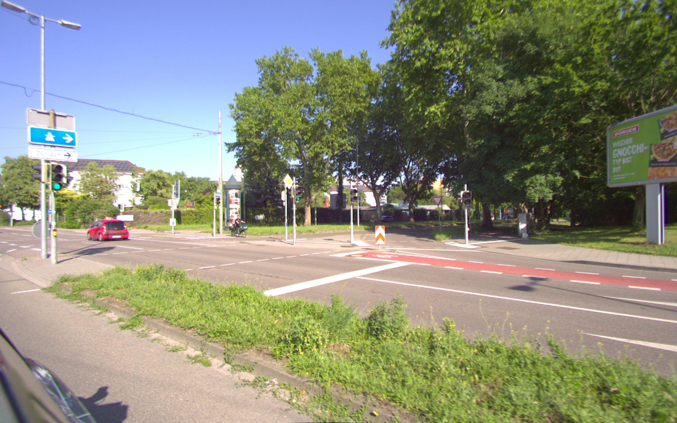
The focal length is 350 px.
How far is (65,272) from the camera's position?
31.1ft

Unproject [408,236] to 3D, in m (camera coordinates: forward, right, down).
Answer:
(29.71, 6.38, 2.15)

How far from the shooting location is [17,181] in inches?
2822

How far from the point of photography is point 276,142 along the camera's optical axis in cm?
3608

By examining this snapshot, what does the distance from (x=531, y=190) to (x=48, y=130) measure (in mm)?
21126

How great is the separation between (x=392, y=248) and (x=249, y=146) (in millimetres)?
26608

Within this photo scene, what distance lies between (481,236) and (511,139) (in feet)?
23.5

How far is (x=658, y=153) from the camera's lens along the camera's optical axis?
46.4ft

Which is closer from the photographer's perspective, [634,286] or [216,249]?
[634,286]

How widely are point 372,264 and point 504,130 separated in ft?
53.0

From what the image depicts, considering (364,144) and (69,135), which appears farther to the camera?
(364,144)

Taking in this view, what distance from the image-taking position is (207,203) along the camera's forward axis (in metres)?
52.5

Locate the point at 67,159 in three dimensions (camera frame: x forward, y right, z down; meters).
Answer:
(11.37, -8.60, -1.59)

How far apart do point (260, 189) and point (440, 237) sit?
37897mm

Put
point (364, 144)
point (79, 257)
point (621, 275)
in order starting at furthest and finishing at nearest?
point (364, 144) > point (79, 257) > point (621, 275)

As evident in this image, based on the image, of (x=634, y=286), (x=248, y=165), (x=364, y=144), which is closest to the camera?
(x=634, y=286)

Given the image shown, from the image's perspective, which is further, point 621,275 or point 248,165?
point 248,165

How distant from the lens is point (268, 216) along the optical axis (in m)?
54.6

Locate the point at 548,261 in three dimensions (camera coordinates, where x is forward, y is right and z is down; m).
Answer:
(13.24, 8.11, 1.86)

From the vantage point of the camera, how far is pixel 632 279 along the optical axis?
29.0ft

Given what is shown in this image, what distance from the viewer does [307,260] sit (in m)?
12.4

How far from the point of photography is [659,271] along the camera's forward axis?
34.0 feet

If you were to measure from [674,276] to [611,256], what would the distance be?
3884 millimetres
